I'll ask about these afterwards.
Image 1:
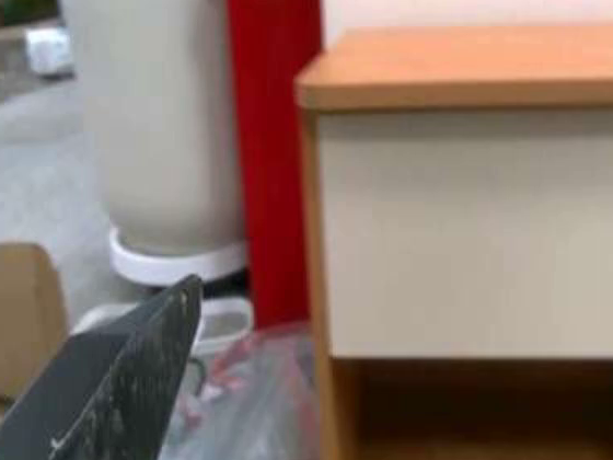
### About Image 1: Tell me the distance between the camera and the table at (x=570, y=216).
Depth: 14.2 inches.

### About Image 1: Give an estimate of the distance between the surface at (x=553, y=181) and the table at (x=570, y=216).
1.0 inches

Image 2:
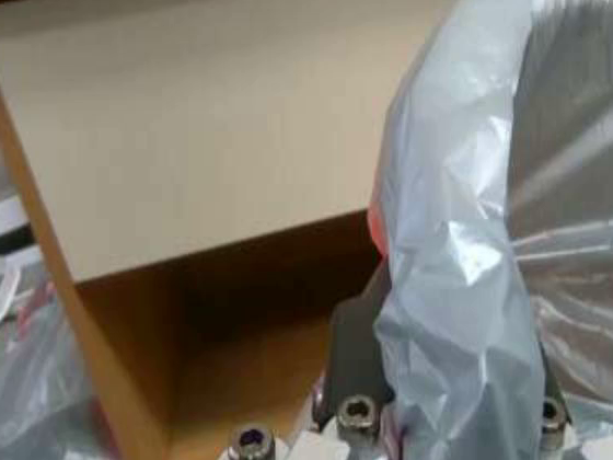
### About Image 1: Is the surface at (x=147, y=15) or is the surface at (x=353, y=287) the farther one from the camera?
The surface at (x=147, y=15) is the more distant one.

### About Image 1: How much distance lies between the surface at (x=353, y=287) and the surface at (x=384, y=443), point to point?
Estimated: 11.9 inches.

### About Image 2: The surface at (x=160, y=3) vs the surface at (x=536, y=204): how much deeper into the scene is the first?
About 7.6 inches further away.

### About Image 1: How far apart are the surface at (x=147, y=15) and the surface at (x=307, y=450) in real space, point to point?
They're about 25.6 inches apart.

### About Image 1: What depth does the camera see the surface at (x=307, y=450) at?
19.7 inches.

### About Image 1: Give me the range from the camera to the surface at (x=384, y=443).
The surface at (x=384, y=443) sits about 25.5 inches away.

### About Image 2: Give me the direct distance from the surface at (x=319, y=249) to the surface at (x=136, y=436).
About 13.4 inches, straight-line.

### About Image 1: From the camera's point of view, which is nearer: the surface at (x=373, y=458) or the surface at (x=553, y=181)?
The surface at (x=553, y=181) is nearer.

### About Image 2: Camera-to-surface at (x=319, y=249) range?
Close to 29.3 inches.

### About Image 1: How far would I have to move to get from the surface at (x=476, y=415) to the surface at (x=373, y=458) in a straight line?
About 5.9 inches apart.

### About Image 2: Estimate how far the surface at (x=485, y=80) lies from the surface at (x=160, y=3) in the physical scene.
I'd say 11.1 inches.

